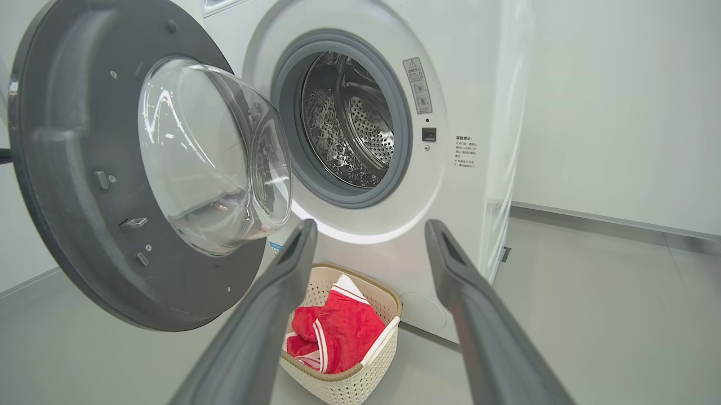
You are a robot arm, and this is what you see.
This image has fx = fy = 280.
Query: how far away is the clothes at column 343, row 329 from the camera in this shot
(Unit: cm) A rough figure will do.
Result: roughly 49 centimeters
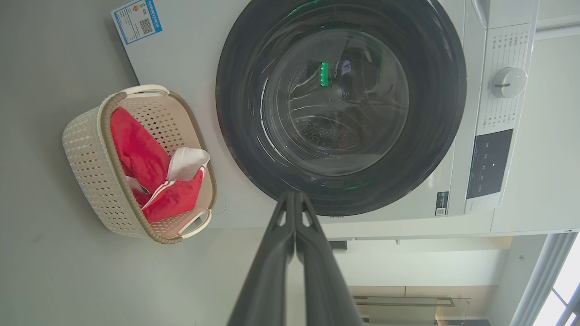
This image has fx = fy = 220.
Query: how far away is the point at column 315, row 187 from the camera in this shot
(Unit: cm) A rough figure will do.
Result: roughly 48 centimeters
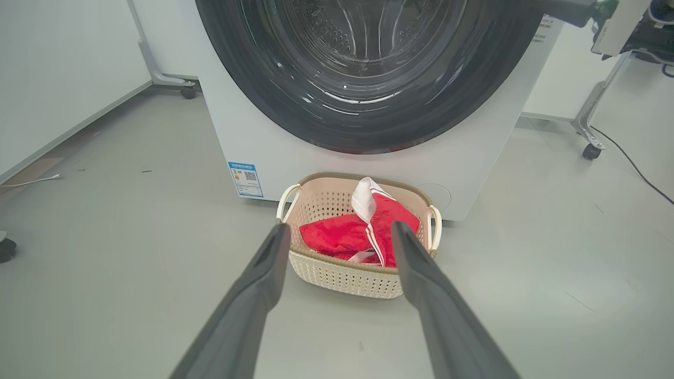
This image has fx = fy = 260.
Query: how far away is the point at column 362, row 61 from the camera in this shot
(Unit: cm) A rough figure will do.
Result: roughly 39 centimeters
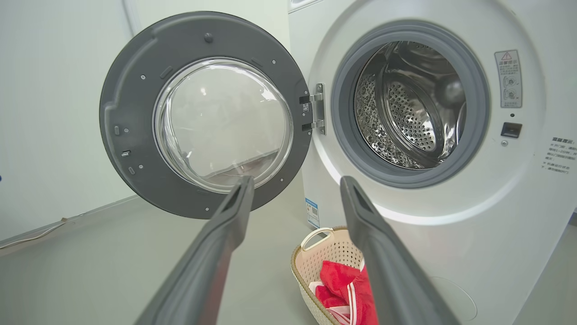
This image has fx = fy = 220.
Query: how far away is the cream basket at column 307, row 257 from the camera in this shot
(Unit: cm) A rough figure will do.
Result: roughly 57 centimeters
